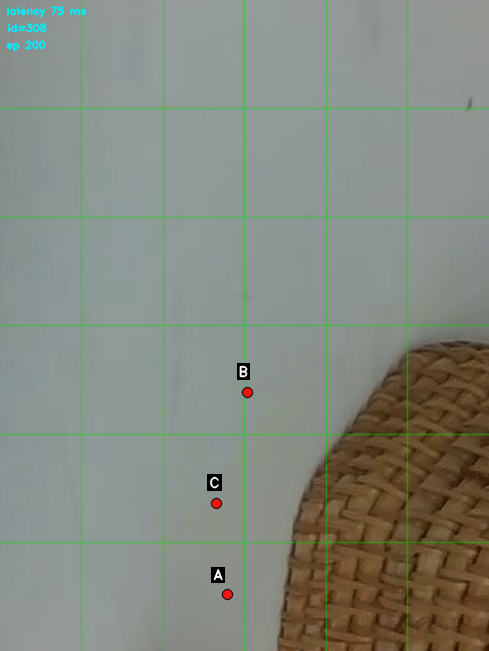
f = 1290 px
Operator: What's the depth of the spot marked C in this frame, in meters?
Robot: Approx. 0.289 m
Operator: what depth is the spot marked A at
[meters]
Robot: Approx. 0.295 m
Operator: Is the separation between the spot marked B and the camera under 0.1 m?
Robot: No
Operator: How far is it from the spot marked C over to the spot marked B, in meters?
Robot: Approx. 0.026 m
